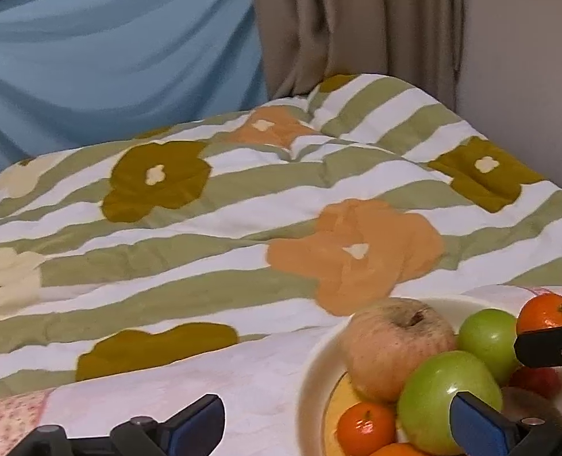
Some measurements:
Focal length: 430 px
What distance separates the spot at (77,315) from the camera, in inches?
25.9
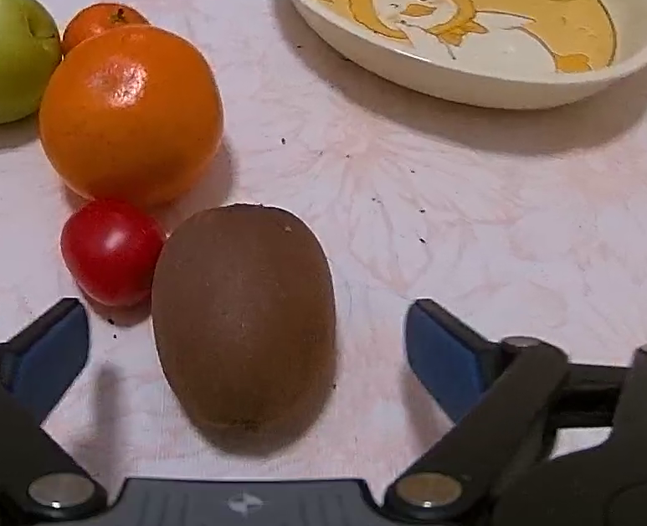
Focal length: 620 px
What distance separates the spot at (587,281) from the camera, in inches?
8.0
